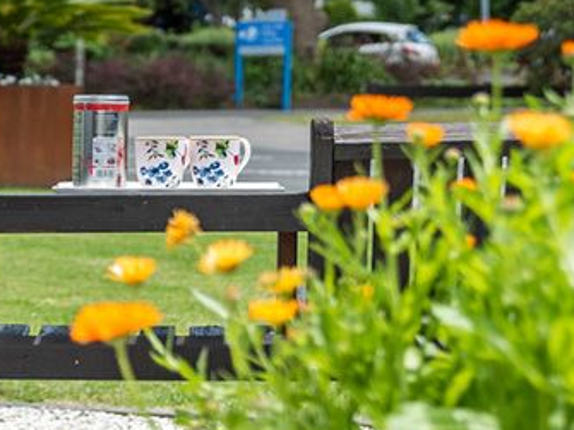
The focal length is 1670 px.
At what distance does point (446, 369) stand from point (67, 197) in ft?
5.24

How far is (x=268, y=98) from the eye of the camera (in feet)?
94.2

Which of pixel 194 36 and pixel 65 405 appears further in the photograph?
pixel 194 36

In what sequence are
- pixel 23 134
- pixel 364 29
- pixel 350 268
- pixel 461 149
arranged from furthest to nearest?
pixel 364 29 > pixel 23 134 > pixel 461 149 > pixel 350 268

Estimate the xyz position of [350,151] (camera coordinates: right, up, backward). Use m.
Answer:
(0.13, 0.13, -3.45)

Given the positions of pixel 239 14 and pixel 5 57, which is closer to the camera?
pixel 5 57

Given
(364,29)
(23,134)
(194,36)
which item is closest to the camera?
(23,134)

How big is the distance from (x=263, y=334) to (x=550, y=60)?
23502 mm

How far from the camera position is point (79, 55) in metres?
22.4

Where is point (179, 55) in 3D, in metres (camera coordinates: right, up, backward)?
(-1.89, 2.79, -29.23)

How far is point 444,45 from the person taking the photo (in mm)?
39060

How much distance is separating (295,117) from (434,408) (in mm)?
22488

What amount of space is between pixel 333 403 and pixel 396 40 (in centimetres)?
3649

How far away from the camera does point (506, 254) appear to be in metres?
1.79

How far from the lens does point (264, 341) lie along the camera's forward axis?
352 centimetres

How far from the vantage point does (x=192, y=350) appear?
3.44m

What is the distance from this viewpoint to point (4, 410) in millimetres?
5120

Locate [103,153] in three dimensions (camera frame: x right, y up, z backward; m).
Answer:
(-0.43, 0.15, -3.93)

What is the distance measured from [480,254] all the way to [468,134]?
1.52 metres

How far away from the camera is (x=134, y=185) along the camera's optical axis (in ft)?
12.9

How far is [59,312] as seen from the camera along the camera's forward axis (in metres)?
6.77

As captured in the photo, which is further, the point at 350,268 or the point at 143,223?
the point at 143,223

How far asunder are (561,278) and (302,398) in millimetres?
414
